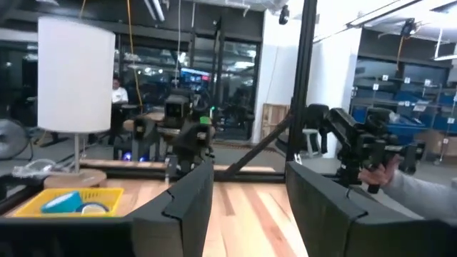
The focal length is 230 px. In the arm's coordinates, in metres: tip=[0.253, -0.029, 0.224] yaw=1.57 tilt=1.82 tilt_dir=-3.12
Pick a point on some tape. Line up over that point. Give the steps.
Tape: pixel (66, 203)
Spot straight below the gripper: below the image
Error right in the image ~ -0.296 m
Error up in the image ~ 0.290 m
Image right, in the arm's axes = (cos(yaw), sin(yaw)) = (cos(1.57), sin(1.57)) = (0.001, 1.000)
Image up, in the arm's axes = (-sin(yaw), cos(yaw)) = (-1.000, 0.001)
Move = error right * image right + error up * image up = -0.296 * (0.001, 1.000) + 0.290 * (-1.000, 0.001) = (-0.290, -0.296) m
Target = tip + move = (0.253, -0.029) + (-0.290, -0.296) = (-0.037, -0.325) m
Distance to move = sqrt((-0.290)**2 + (-0.296)**2) = 0.414 m
Lined up to begin with (within 0.02 m)? 0.414 >= 0.02, so no
